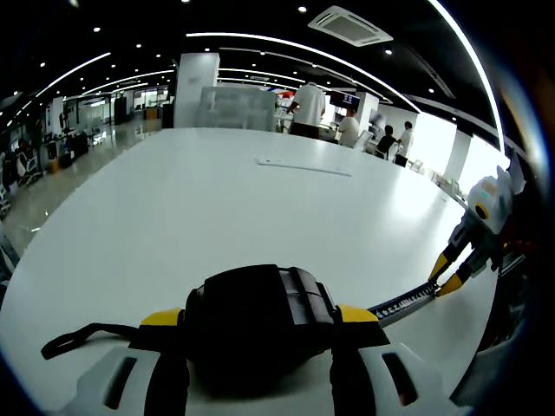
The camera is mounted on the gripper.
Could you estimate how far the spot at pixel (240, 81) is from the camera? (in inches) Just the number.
203.1
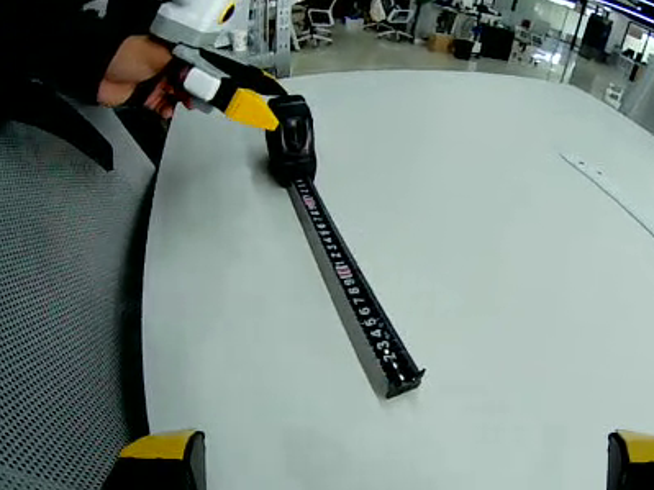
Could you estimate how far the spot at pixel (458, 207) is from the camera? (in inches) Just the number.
13.6
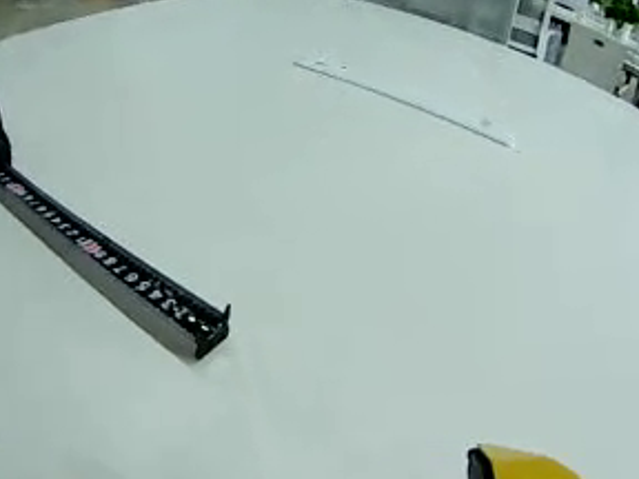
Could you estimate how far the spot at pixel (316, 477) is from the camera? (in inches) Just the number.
7.6
